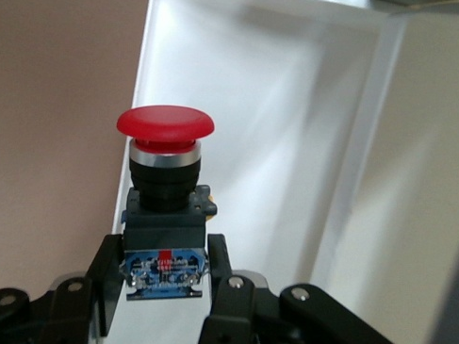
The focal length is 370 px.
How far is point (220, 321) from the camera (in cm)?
9.1
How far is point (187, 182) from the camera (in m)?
0.148
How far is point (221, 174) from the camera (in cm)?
23.3
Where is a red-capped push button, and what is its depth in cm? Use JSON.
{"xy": [161, 128], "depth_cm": 14.3}
